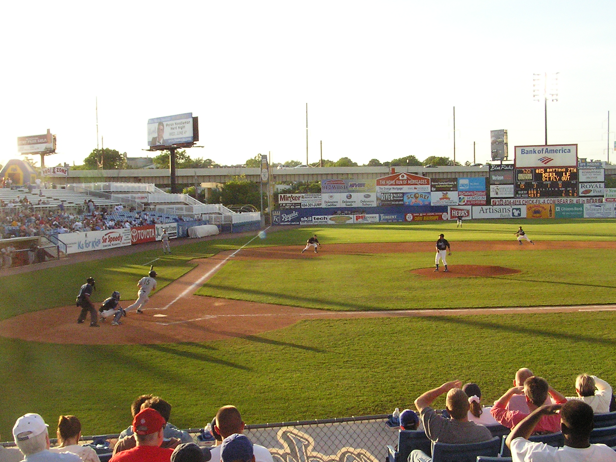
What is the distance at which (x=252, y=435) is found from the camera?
7.97 m

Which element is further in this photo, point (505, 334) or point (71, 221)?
point (71, 221)

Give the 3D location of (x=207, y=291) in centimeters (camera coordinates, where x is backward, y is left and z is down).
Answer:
(-2148, 373, 227)

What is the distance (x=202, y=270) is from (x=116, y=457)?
2386 centimetres

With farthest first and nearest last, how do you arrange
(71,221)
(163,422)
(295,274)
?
(71,221) > (295,274) > (163,422)

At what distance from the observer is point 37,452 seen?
4.70 metres

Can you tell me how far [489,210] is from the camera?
74326 mm

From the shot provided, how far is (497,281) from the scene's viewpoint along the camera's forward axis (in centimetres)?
2237

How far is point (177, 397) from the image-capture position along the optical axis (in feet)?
32.1

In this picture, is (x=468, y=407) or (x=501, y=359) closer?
(x=468, y=407)

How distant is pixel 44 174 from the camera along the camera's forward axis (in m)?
74.2

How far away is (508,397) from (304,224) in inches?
2681

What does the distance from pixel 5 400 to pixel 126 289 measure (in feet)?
41.7

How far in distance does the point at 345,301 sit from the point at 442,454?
13535 mm

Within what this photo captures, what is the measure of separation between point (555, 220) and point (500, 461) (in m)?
69.8

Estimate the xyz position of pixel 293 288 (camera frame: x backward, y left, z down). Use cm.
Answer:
(-2217, 57, 220)

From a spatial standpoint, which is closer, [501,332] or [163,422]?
[163,422]

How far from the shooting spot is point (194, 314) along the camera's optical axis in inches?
680

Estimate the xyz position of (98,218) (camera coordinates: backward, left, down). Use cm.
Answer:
(-4506, 1630, -97)

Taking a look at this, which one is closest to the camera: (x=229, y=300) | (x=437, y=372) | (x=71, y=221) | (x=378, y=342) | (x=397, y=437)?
(x=397, y=437)

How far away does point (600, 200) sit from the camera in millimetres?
73444

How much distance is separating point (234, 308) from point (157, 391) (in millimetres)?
8001

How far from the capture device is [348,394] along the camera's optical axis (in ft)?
32.0
